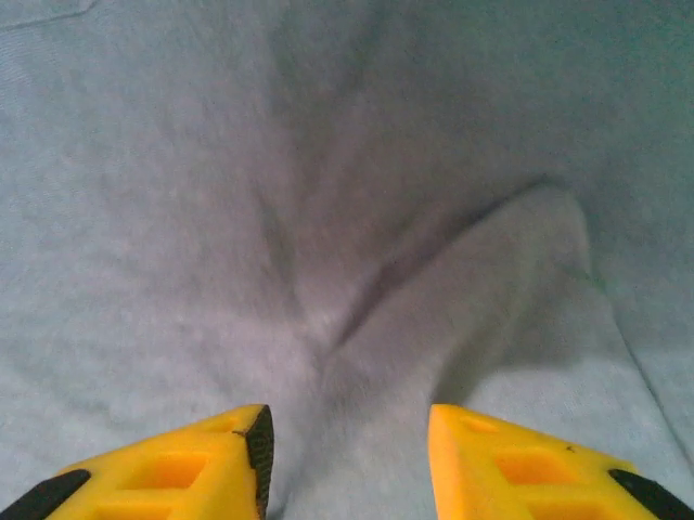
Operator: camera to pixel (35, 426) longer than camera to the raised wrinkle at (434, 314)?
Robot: yes
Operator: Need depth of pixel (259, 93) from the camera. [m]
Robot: 0.096
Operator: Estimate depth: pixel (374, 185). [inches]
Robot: 3.9
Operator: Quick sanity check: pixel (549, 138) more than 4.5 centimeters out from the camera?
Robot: yes
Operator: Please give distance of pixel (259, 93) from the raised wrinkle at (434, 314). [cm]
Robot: 6.7
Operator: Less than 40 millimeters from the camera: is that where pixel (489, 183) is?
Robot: no
